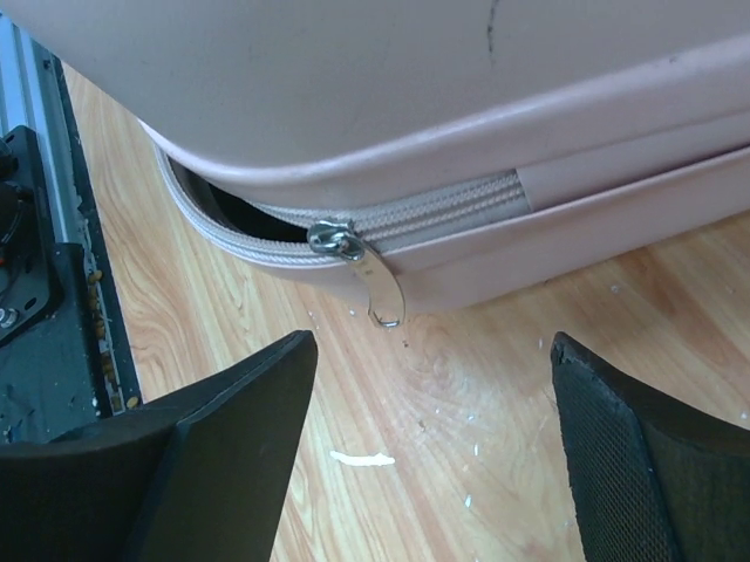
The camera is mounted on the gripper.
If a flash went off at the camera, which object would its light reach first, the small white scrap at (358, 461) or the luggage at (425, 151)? the luggage
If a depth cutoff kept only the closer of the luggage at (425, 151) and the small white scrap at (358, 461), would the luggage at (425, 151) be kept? yes
